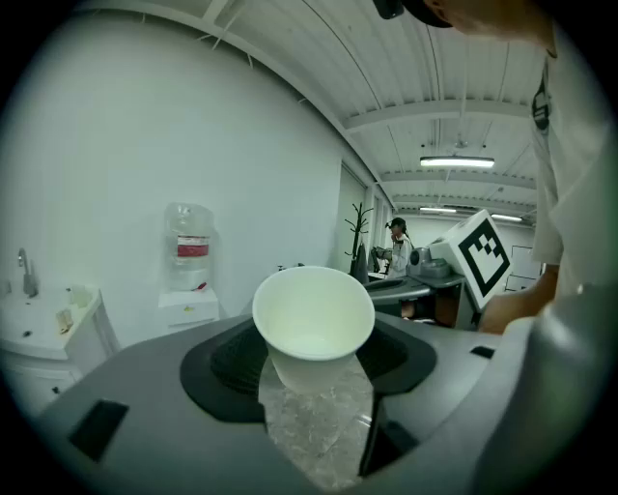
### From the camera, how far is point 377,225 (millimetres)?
3832 millimetres.

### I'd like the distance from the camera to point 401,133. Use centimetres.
160.7 centimetres.

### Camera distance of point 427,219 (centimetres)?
401.9 centimetres.

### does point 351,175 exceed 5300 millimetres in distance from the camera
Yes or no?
No.

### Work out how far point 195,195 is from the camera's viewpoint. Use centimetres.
73.8 centimetres.

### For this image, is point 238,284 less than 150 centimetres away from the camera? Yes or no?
Yes.

